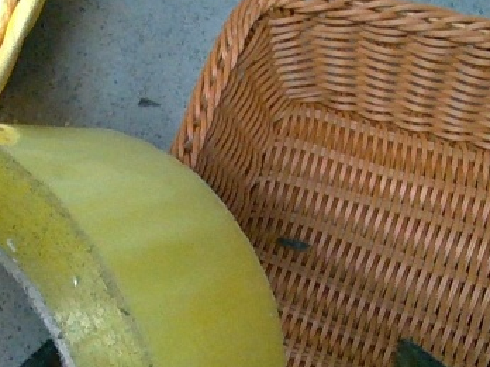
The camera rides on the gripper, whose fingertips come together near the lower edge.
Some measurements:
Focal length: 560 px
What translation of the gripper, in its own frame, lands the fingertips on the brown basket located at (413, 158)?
Right 0.121m / down 0.048m / forward 0.203m.
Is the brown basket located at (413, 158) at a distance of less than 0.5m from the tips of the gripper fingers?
Yes.
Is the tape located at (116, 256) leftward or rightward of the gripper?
Left.
